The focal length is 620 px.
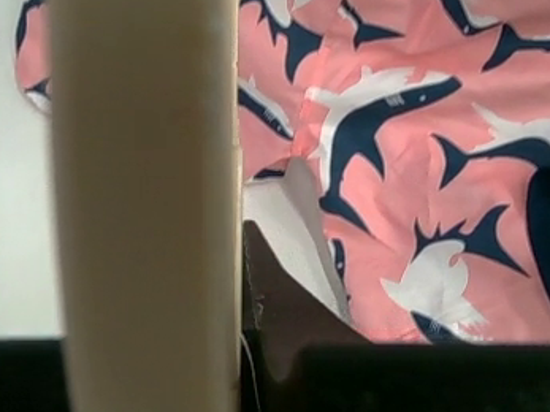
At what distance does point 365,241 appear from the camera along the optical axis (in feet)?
1.678

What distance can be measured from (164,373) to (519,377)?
0.026m

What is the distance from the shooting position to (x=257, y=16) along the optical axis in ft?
1.490

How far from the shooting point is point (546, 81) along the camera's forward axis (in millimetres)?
441

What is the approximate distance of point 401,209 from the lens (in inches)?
19.63

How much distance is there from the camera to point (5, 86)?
60.9 centimetres

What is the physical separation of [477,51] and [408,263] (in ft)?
0.556

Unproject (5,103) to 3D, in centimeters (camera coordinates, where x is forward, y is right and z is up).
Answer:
(59.8, -27.1, 10.2)

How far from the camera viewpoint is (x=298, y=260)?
54.6cm

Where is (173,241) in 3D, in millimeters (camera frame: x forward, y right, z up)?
(48, -8, -3)

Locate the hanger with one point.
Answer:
(143, 167)

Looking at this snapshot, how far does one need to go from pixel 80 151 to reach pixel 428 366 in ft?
0.093

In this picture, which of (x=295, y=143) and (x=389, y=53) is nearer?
(x=389, y=53)

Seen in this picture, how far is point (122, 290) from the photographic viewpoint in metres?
0.047

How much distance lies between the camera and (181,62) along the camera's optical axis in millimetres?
45

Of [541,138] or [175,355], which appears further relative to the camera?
[541,138]

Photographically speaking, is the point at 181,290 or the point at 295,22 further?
the point at 295,22

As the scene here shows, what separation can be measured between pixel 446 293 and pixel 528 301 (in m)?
0.060
